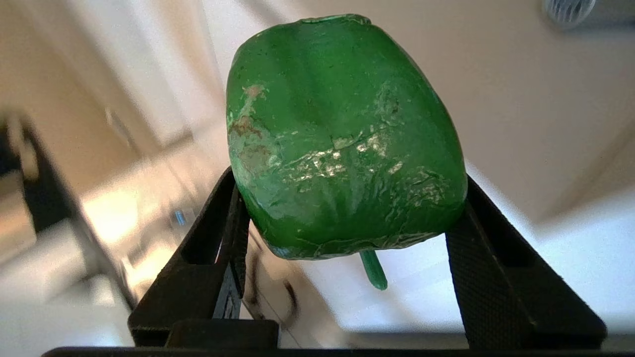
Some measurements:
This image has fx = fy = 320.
**Range to pixel (468, 141)?**
about 0.246 m

**distance from pixel (468, 141) to pixel (467, 131)?**
about 0.009 m

**How far away does pixel (467, 131) sit from the point where this was shot?**
about 0.250 m

